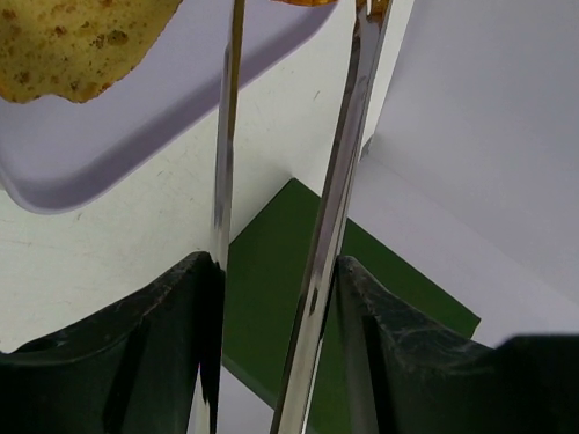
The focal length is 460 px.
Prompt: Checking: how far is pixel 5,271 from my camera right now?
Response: 20.1 centimeters.

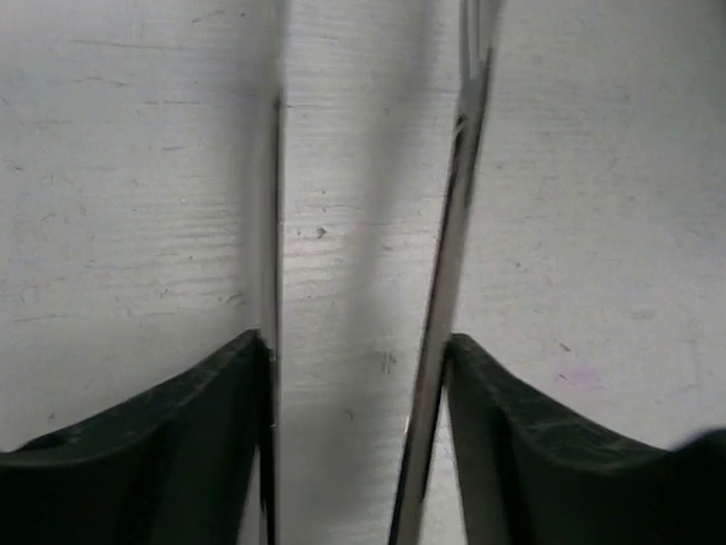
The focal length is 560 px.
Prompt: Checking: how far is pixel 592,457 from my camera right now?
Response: 6.6 centimeters.

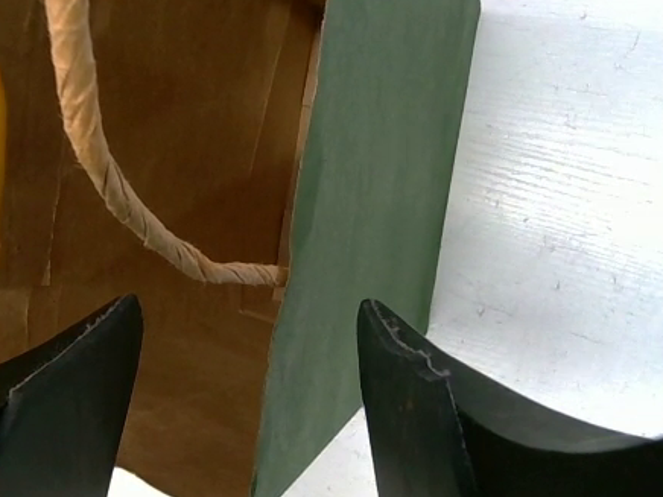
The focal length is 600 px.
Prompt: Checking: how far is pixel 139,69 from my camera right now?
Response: 23.1 centimeters.

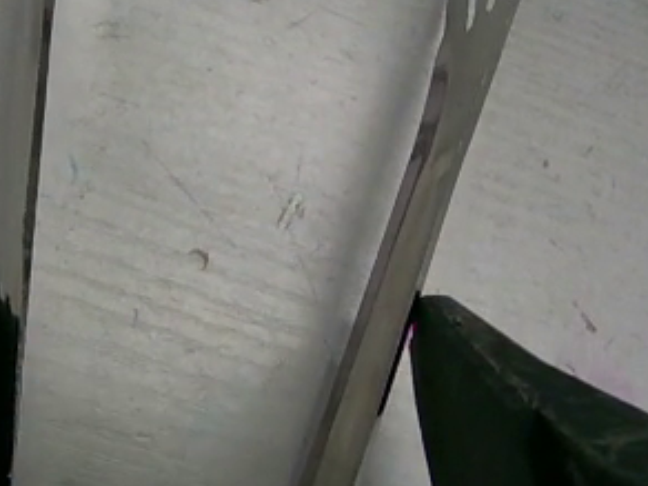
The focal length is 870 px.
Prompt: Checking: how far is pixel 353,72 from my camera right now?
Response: 17.7 centimeters.

